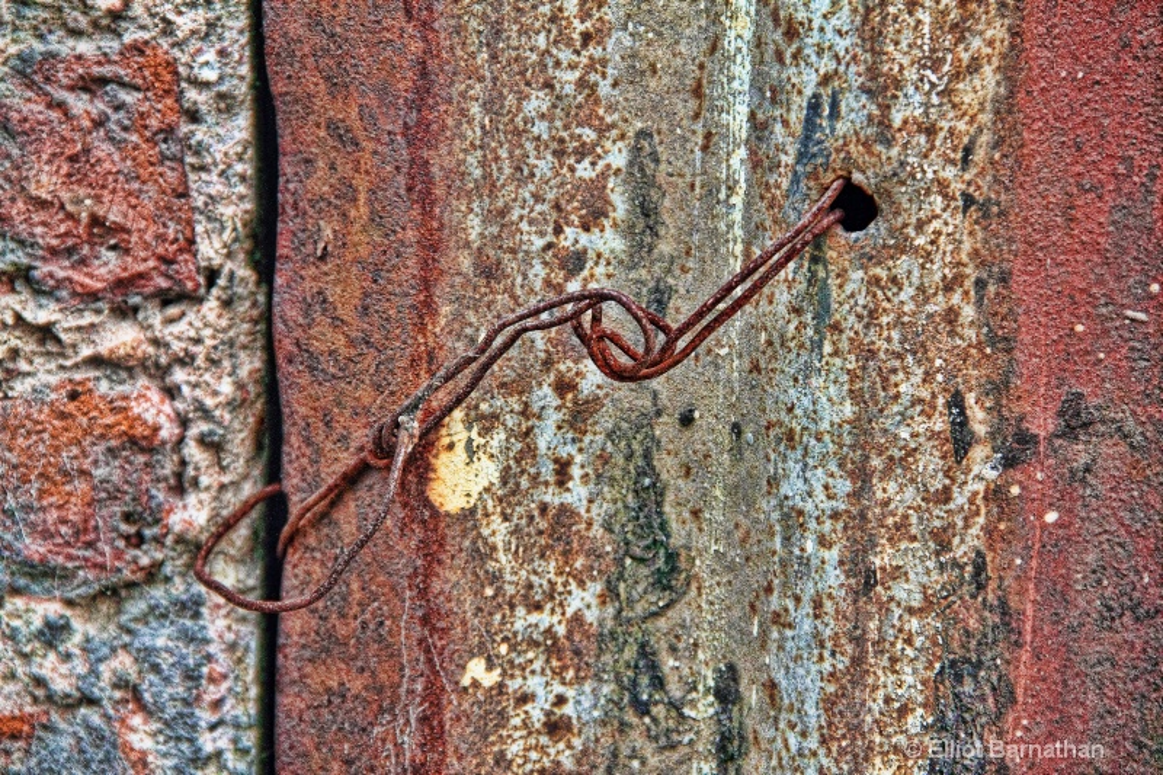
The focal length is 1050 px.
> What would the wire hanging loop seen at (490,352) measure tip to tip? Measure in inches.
6.7 inches
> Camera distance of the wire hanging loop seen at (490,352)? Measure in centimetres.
23.7 centimetres
